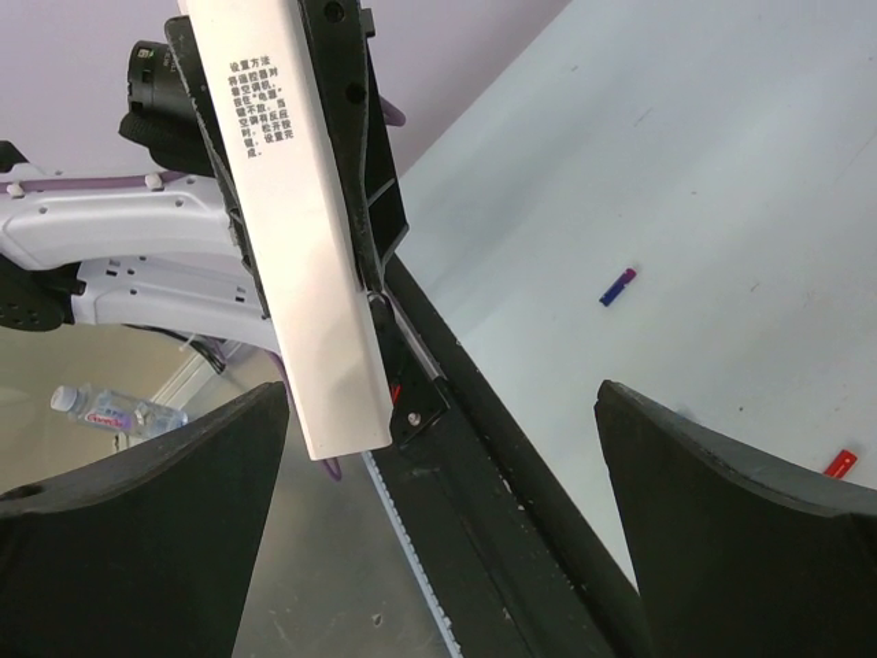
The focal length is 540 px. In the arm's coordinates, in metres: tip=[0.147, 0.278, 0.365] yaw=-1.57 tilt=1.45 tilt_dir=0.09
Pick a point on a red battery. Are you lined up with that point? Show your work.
Red battery: pixel (844, 459)
Going straight down, the gripper lands at: (698, 551)
Offset right in the picture: about 0.108 m
Offset up in the picture: about 0.049 m
Picture right, in the arm's axes = (cos(yaw), sin(yaw)) = (cos(-1.57), sin(-1.57)) = (0.001, -1.000)
Picture up, in the arm's axes = (-sin(yaw), cos(yaw)) = (1.000, 0.001)
Move = offset right * picture right + offset up * picture up = 0.108 * (0.001, -1.000) + 0.049 * (1.000, 0.001) = (0.049, -0.108) m
Target = tip + move = (0.147, 0.278) + (0.049, -0.108) = (0.196, 0.170) m
Distance to move = sqrt(0.049^2 + (-0.108)^2) = 0.119 m
Lined up (within 0.02 m)? 0.119 >= 0.02, so no
